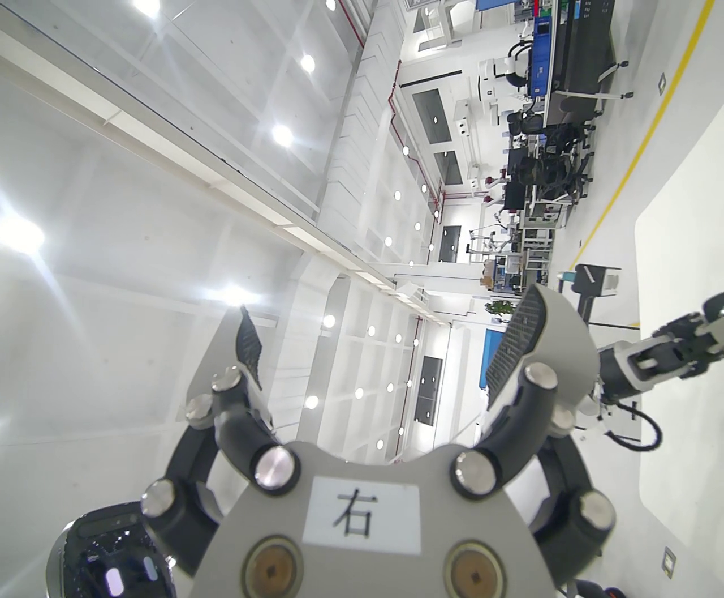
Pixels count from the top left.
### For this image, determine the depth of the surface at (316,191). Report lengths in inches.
201.5

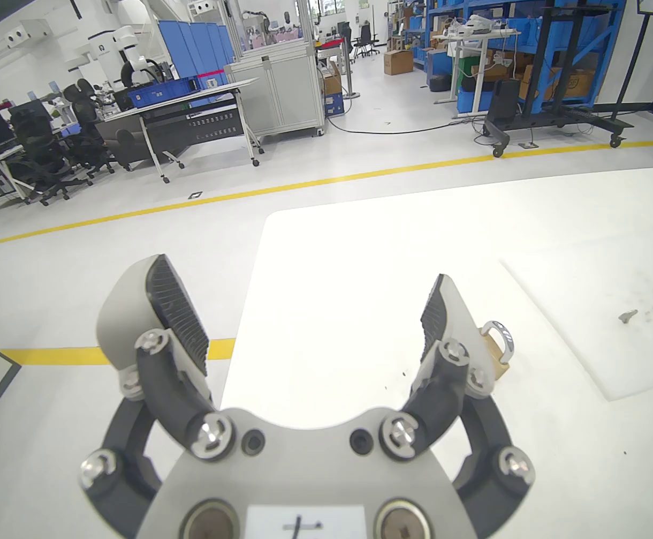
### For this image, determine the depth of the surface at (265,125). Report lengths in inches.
114.5

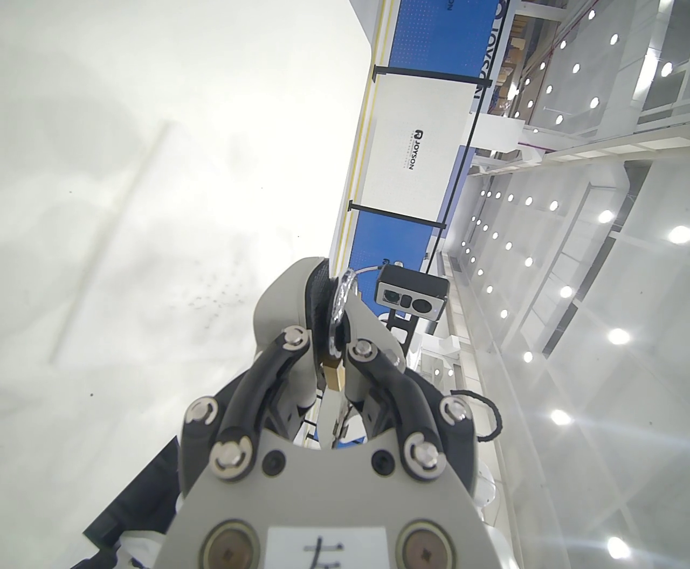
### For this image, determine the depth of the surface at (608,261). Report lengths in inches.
155.3

